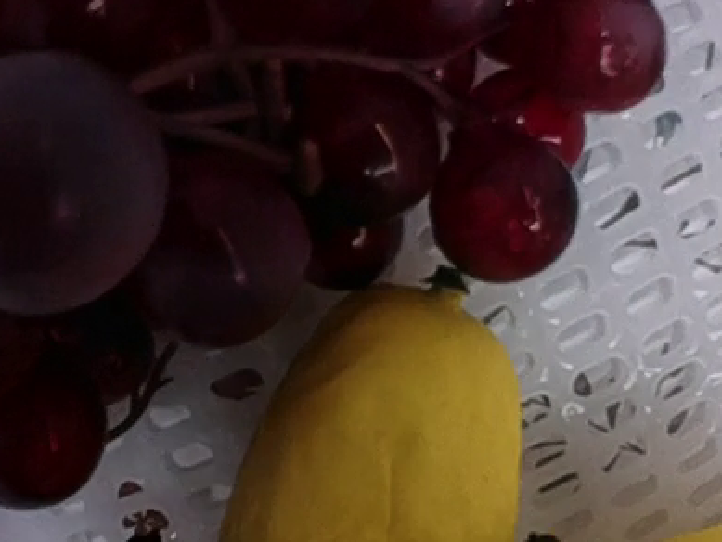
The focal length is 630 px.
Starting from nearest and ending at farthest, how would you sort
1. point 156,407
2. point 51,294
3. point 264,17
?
point 51,294
point 264,17
point 156,407

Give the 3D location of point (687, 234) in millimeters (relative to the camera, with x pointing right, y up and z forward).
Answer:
(67, 7, 117)

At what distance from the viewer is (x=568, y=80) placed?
80mm

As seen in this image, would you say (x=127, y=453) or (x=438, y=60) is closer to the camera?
(x=438, y=60)

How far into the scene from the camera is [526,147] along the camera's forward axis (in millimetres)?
80

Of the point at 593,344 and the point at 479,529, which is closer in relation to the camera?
the point at 479,529

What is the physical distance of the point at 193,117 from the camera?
65 millimetres

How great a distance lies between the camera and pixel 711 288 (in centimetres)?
11.9

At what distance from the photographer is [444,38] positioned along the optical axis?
0.077 metres

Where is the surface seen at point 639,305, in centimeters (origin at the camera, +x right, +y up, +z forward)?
(5.6, -0.7, 11.9)

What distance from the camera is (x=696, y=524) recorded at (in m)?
0.124

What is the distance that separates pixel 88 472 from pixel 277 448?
2.6 cm

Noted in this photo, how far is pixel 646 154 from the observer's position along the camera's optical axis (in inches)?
4.54

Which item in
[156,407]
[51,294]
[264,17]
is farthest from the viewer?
[156,407]

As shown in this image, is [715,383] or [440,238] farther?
[715,383]

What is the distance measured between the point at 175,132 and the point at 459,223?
38mm

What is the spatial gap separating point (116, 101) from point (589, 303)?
99 mm

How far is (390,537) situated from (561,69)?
6.5cm

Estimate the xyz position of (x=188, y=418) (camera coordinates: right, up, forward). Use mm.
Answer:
(-34, -29, 119)

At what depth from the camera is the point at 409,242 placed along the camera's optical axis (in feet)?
0.373

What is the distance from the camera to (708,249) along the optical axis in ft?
0.386

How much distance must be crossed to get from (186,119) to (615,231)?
8.6 cm

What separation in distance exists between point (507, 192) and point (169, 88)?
0.142ft
